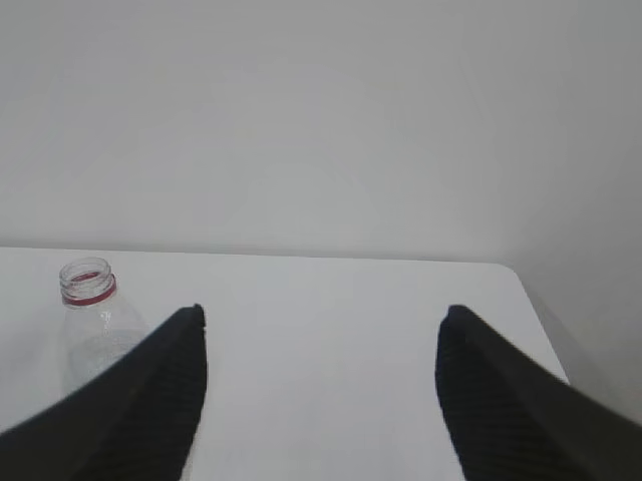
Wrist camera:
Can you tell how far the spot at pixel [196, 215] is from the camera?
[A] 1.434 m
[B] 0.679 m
B
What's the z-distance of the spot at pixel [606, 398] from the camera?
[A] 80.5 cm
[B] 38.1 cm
A
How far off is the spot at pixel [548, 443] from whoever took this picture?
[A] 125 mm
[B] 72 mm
B
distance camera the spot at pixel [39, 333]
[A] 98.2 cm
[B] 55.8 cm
B
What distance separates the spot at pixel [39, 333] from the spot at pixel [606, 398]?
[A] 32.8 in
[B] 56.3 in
A
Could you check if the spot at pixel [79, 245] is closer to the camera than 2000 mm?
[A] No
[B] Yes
B
